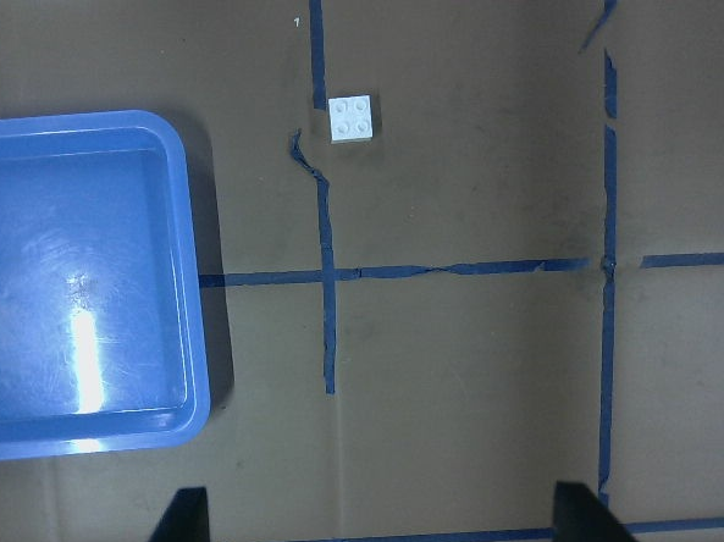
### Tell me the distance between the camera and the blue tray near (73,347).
47.2 cm

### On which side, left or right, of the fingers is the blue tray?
left

